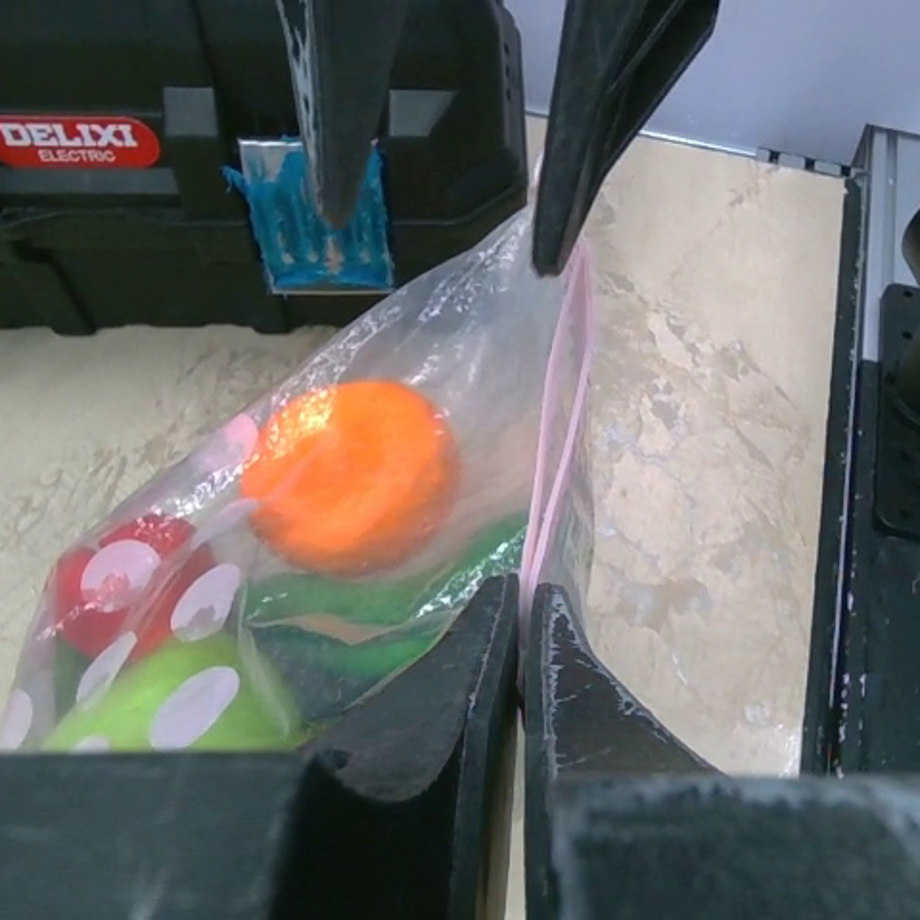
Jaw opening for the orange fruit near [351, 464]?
7.2 cm.
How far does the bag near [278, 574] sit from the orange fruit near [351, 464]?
4.6 cm.
